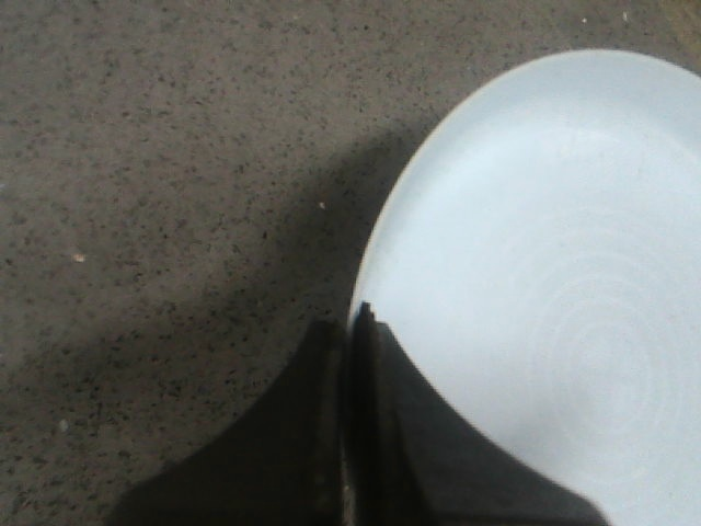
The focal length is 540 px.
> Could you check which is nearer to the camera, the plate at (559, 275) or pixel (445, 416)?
Pixel (445, 416).
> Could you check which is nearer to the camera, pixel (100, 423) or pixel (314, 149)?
Pixel (100, 423).
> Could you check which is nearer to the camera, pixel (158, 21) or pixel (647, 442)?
Pixel (647, 442).
